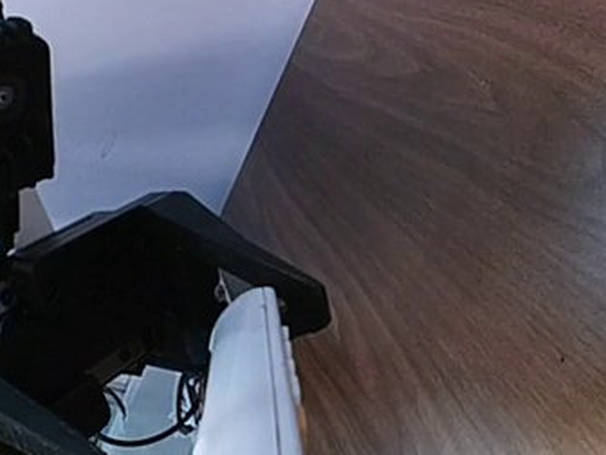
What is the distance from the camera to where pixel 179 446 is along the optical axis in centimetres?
60.2

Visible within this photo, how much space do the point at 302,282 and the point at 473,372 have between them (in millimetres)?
158

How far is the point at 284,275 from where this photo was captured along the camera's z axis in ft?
0.610

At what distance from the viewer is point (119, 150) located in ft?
2.246

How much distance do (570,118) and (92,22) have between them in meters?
0.508

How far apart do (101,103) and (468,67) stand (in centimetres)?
43.3

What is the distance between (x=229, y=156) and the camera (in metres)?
0.721

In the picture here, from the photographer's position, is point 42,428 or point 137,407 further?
point 137,407

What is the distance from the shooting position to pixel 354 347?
0.400 m

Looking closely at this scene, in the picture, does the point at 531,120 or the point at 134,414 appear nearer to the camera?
the point at 531,120

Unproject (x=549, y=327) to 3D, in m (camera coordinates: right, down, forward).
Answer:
(0.115, 0.046, 0.268)

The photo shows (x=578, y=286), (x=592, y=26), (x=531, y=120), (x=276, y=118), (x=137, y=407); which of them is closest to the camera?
(x=578, y=286)

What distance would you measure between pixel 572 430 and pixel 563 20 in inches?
8.29

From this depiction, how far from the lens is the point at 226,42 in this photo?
2.157 ft

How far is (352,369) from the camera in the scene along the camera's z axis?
396 millimetres

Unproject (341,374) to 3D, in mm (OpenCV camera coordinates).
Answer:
(27, 98, 404)

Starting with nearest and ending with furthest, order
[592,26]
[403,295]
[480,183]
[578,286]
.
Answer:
[578,286], [592,26], [480,183], [403,295]

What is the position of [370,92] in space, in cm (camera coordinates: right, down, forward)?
(5.4, -10.5, 47.3)

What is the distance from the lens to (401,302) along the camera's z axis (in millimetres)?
371

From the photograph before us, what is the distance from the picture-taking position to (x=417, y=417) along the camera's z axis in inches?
12.88

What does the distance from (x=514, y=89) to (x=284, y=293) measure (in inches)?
8.45

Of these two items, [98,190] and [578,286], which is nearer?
[578,286]

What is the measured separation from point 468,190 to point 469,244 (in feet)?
0.110
